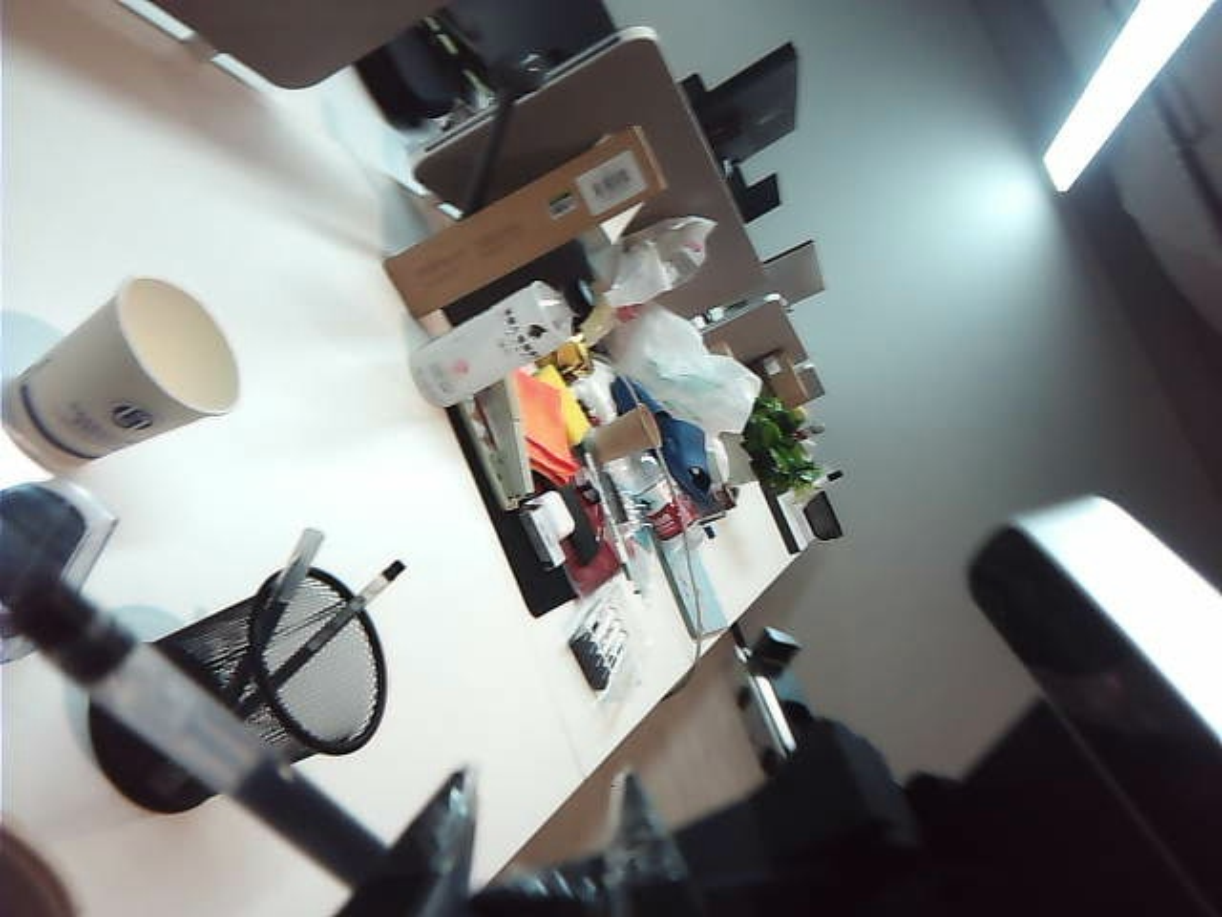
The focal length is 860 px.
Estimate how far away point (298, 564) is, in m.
0.384
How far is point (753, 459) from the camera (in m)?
2.040
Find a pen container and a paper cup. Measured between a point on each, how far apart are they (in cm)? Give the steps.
Pen container: at (316, 711), depth ≈ 42.5 cm
Paper cup: at (146, 367), depth ≈ 39.4 cm
Difference across the image ≈ 17.7 cm
Depth difference = 42.5 - 39.4 = 3.1 cm
Straight-line distance = sqrt(difference across the image^2 + depth difference^2) = sqrt(17.7^2 + 3.1^2) = 18.0 cm
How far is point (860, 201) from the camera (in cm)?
454.1
